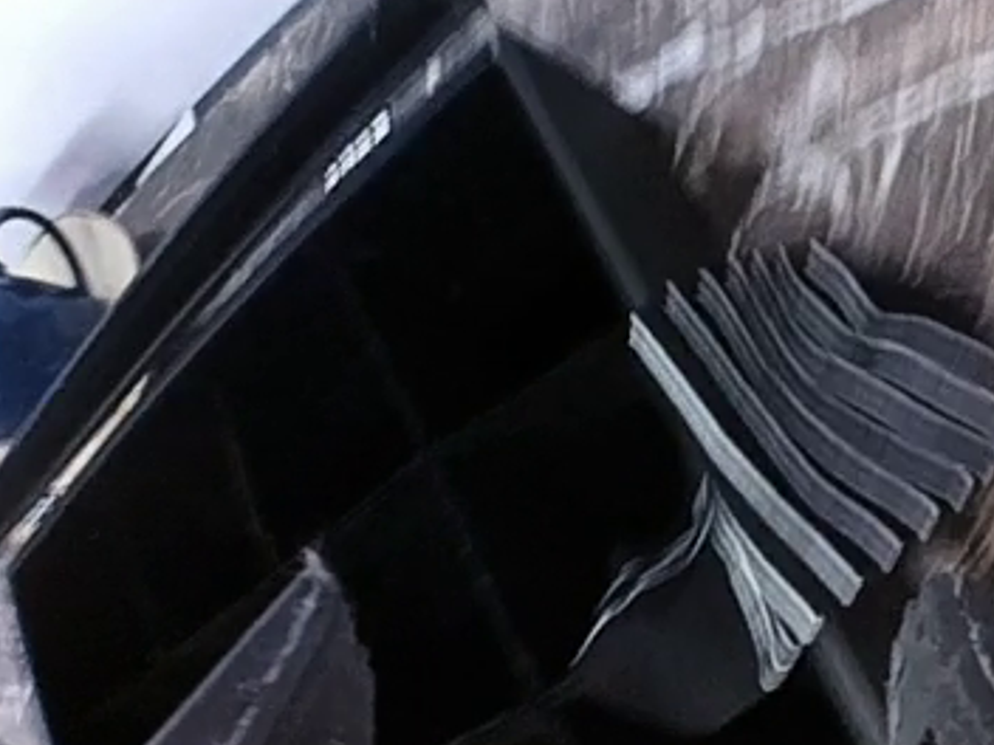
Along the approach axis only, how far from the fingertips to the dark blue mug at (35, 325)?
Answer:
268 millimeters from the fingertips.
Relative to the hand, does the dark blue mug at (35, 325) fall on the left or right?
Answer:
Left!
